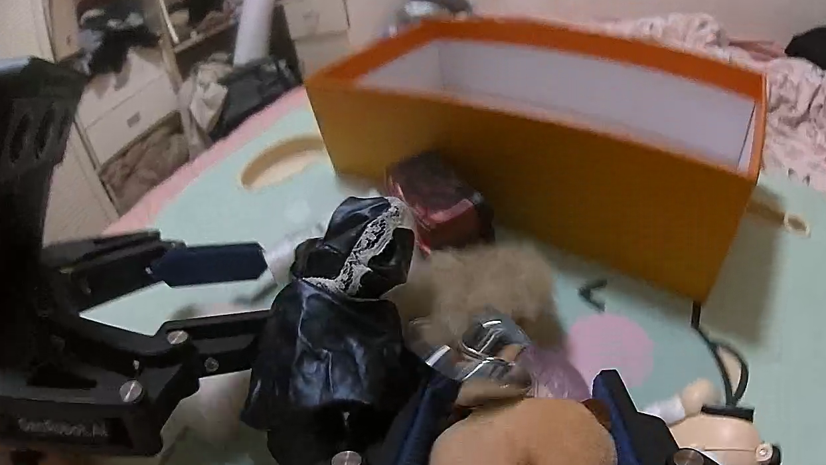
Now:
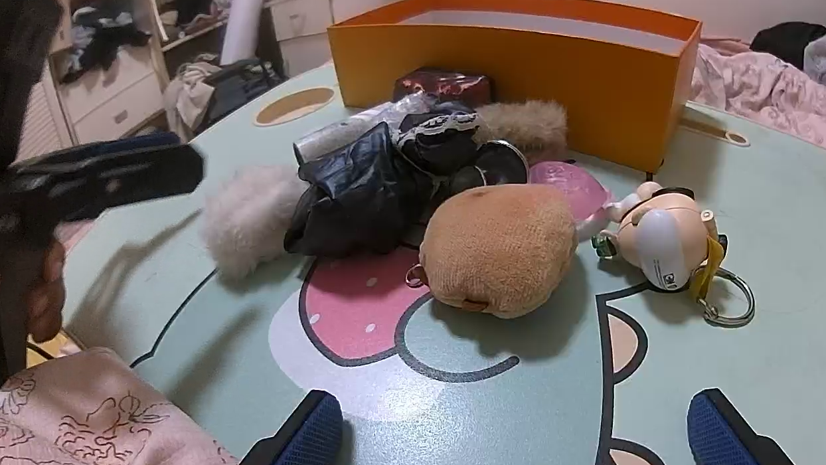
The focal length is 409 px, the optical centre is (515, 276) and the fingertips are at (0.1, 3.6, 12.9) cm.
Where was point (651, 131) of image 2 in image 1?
[707, 258]
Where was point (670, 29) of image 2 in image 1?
[720, 80]
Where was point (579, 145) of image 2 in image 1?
[609, 261]
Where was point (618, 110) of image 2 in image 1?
[660, 232]
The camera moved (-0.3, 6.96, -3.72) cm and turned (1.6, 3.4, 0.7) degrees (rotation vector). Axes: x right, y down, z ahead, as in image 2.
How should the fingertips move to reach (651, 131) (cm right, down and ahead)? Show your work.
Match in image 1: (707, 258)
Lens distortion: too large to triangulate
Estimated depth ≈ 18.6 cm
Right of the camera ≈ 6.7 cm
Down from the camera ≈ -7.2 cm
From the fingertips = (right, down, depth) - fingertips = (6.7, -7.2, 18.6) - (0.1, 3.6, 12.9) = (6.6, -10.8, 5.7) cm
Would the fingertips close on that exact spot? no
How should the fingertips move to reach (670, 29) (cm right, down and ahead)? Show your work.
Match in image 1: (720, 80)
Lens distortion: too large to triangulate
Estimated depth ≈ 24.0 cm
Right of the camera ≈ 11.1 cm
Down from the camera ≈ -17.7 cm
From the fingertips = (right, down, depth) - fingertips = (11.1, -17.7, 24.0) - (0.1, 3.6, 12.9) = (11.0, -21.3, 11.1) cm
Would the fingertips close on that exact spot? no
